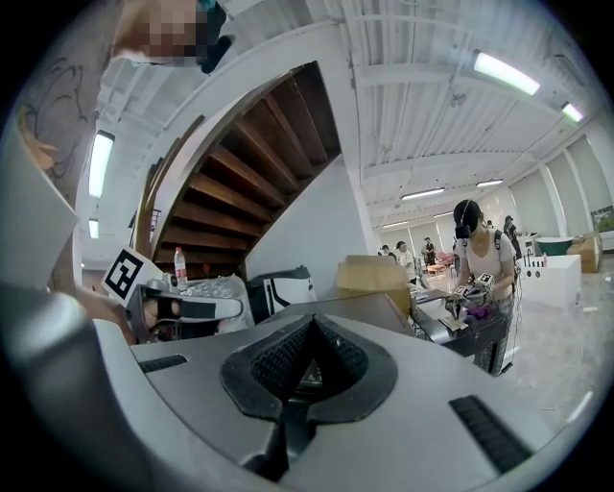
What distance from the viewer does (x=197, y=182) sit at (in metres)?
0.887

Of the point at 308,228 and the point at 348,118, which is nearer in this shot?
the point at 348,118

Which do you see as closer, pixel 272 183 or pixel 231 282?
pixel 231 282

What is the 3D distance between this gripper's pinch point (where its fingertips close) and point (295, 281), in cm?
128.1

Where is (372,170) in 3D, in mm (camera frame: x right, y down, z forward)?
(1050, -1303, 2287)

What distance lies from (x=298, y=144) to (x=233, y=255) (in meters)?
1.694

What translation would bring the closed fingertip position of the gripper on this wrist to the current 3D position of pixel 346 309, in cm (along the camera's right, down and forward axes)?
(15.7, 23.7, 49.7)

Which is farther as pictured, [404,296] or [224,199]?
[224,199]

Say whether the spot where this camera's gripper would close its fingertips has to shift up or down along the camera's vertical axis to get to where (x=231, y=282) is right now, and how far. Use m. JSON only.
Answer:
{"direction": "down", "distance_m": 0.184}

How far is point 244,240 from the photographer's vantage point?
193.2 centimetres

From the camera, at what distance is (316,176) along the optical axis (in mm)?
1805

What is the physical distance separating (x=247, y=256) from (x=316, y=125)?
1.921m

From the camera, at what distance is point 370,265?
1181mm

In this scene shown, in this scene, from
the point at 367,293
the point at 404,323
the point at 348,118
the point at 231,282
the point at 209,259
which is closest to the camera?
the point at 404,323

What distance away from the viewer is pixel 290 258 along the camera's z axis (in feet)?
6.127

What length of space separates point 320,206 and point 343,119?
101.7cm

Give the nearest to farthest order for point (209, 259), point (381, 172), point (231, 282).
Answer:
point (231, 282), point (209, 259), point (381, 172)

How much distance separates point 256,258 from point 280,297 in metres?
0.920

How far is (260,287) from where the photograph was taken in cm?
135.2

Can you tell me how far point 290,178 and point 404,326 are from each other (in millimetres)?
1686

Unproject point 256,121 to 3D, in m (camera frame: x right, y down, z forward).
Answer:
(-0.447, -0.973, 0.900)

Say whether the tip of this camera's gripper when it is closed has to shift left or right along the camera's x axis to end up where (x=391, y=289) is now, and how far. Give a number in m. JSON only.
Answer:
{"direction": "right", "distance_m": 0.574}

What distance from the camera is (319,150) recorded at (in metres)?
1.544

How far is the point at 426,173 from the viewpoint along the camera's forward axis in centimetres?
249.6

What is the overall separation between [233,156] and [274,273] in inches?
44.30

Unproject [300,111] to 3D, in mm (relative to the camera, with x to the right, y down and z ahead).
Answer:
(-109, -1174, 1016)

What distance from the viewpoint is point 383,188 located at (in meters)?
3.135
